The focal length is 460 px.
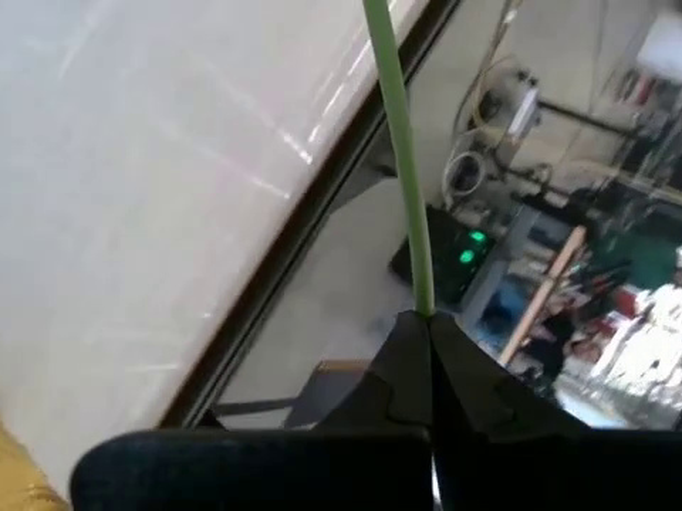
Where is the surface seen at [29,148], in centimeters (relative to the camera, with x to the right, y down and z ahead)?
(-14.6, -5.0, 22.7)

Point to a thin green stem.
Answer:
[399, 158]

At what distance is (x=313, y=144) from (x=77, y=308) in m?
0.21

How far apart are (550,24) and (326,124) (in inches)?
128.25

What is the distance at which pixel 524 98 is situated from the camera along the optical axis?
282.7 cm

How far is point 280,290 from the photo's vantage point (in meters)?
0.41

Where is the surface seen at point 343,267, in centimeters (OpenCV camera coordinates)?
(1.7, 5.9, 228.4)

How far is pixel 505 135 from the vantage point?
2.93 m

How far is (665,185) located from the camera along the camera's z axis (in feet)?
8.63

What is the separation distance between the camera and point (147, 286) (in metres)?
0.32

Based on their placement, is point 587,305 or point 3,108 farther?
point 587,305

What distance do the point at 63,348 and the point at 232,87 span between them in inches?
7.53

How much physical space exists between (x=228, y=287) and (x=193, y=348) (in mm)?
58

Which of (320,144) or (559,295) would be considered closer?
(320,144)

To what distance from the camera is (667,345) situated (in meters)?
2.67

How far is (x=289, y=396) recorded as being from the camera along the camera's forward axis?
98.71 inches

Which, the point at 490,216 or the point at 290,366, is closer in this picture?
the point at 290,366

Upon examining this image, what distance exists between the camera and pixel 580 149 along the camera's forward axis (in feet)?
9.40
